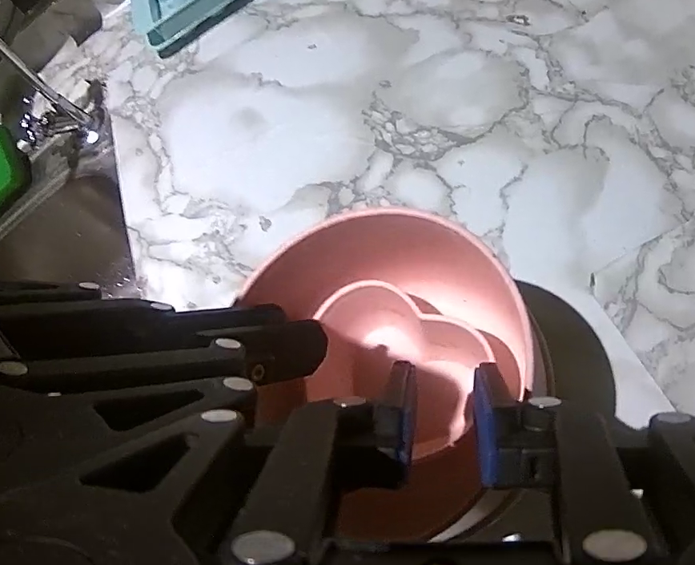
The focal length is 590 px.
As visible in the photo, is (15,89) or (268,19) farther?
(15,89)

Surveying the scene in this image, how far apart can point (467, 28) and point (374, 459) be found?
30.1 centimetres

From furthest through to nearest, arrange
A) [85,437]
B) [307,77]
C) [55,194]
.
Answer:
[55,194], [307,77], [85,437]

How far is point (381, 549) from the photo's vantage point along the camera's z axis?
0.198 ft

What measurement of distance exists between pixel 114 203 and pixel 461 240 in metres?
0.345

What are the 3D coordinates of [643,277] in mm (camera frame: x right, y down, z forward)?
(129, -1, 238)

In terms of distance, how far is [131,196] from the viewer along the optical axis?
0.388m

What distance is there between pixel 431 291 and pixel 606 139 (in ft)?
0.472

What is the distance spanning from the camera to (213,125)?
14.99 inches

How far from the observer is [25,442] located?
9.1 cm

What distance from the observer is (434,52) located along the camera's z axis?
332mm

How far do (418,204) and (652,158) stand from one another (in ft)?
0.393

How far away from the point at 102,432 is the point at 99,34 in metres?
0.522

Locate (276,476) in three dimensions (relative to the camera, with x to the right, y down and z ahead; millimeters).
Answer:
(-10, 25, 76)

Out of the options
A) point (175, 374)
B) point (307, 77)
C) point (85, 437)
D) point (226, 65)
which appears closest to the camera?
point (85, 437)

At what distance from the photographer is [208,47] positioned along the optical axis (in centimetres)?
42.1

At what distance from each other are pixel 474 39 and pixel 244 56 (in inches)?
6.58

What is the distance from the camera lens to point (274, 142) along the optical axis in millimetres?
352

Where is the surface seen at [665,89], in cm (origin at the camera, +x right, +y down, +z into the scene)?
(16.3, -9.9, 26.5)

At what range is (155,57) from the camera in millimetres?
446

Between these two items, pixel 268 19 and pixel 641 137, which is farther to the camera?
pixel 268 19

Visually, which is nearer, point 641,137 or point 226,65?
point 641,137

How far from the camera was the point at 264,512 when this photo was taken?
0.067m
